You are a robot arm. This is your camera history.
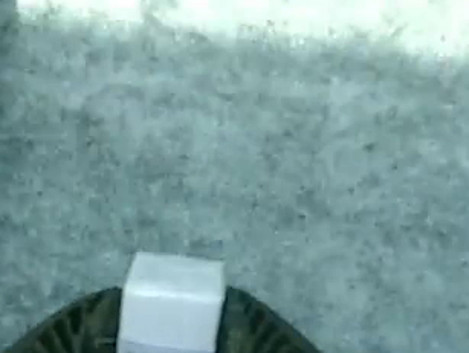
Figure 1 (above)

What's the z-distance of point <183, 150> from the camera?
approx. 6 inches

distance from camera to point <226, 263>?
approx. 6 inches

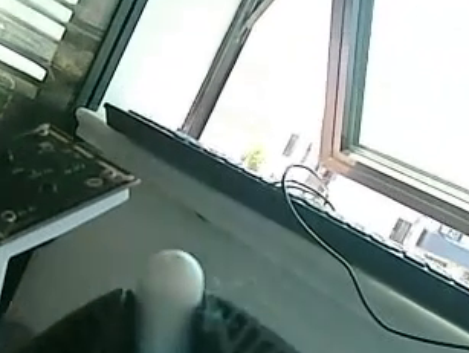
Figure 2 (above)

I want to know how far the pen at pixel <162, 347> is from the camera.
approx. 5 inches

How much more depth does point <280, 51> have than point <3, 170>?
approx. 31 inches

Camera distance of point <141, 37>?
approx. 31 inches

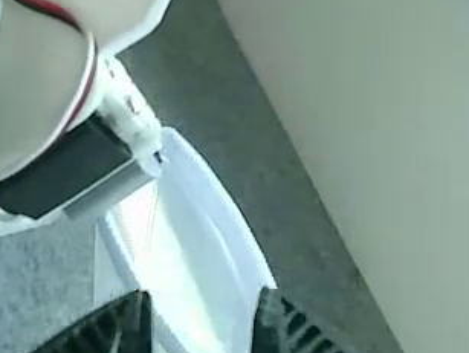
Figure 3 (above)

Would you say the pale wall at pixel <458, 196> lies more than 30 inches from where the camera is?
no

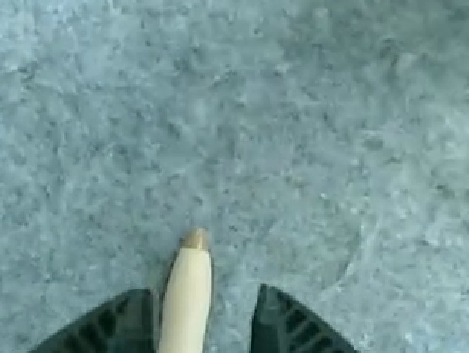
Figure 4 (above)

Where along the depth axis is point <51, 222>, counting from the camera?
approx. 7 inches

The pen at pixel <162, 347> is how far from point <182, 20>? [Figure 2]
approx. 28 inches

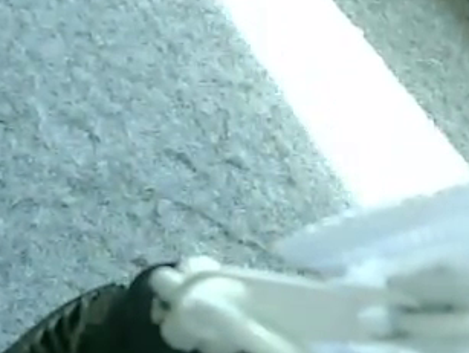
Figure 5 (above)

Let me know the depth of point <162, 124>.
approx. 10 inches

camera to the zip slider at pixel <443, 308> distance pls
approx. 3 inches

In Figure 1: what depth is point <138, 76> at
approx. 6 inches

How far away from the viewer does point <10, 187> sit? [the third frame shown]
approx. 6 inches

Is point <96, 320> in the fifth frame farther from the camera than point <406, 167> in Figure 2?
no

